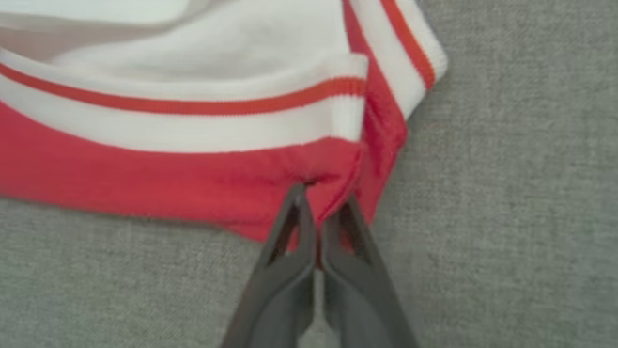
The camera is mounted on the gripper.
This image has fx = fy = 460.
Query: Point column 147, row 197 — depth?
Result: 130 millimetres
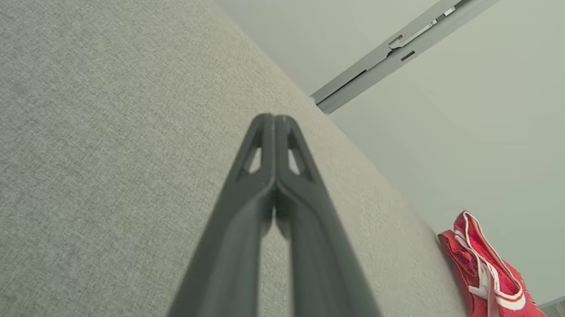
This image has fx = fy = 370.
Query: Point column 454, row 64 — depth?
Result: 865 millimetres
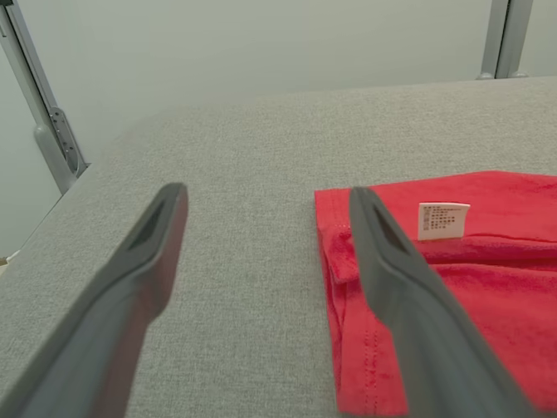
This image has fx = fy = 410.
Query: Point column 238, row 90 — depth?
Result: 882 millimetres
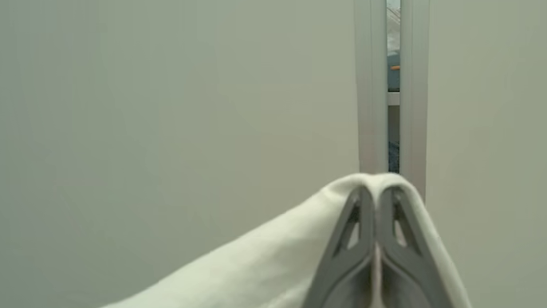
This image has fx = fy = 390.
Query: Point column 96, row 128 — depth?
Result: 610 millimetres
